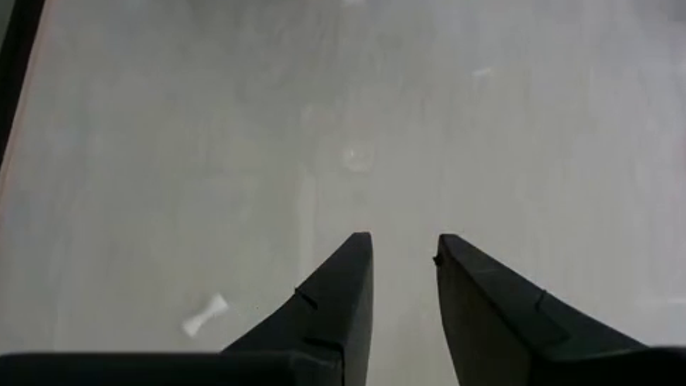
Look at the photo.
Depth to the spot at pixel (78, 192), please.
27.7 centimetres
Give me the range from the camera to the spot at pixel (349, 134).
27.7 centimetres
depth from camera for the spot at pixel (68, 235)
26.9 centimetres
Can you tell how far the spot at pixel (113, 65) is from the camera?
30.6 centimetres
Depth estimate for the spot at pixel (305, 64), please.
29.5 centimetres
